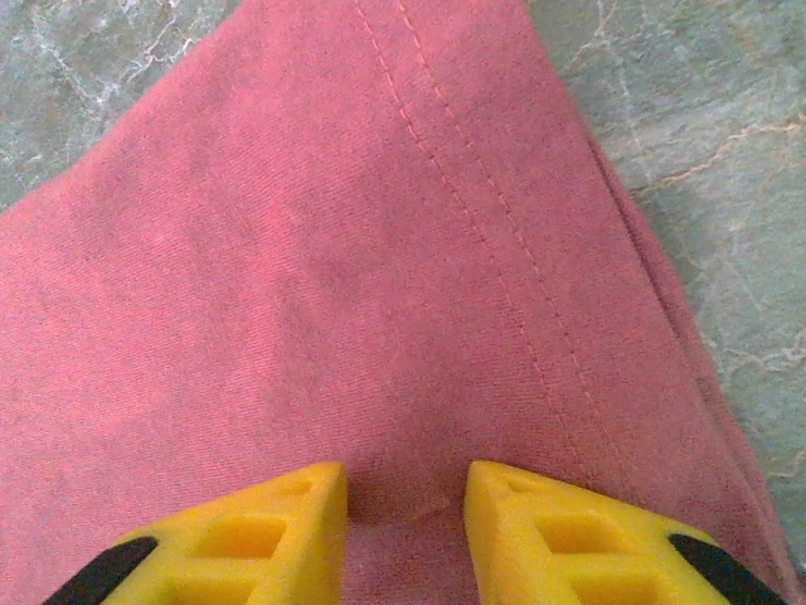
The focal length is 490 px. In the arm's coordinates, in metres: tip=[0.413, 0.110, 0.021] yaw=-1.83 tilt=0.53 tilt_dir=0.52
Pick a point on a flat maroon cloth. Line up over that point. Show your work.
Flat maroon cloth: pixel (316, 252)
Going straight down, the gripper lands at: (410, 483)
Error right in the image ≈ -0.018 m
Error up in the image ≈ 0.044 m
Image right, in the arm's axes = (cos(yaw), sin(yaw)) = (cos(-1.83), sin(-1.83)) = (-0.256, -0.967)
Image up, in the arm's axes = (-sin(yaw), cos(yaw)) = (0.967, -0.256)
Move = error right × image right + error up × image up = -0.018 × (-0.256, -0.967) + 0.044 × (0.967, -0.256) = (0.047, 0.006) m
Target = tip + move = (0.413, 0.110) + (0.047, 0.006) = (0.460, 0.116) m
Distance to move = √(0.047² + 0.006²) = 0.047 m
Lined up to begin with (within 0.02 m)? 0.047 ≥ 0.02, so no
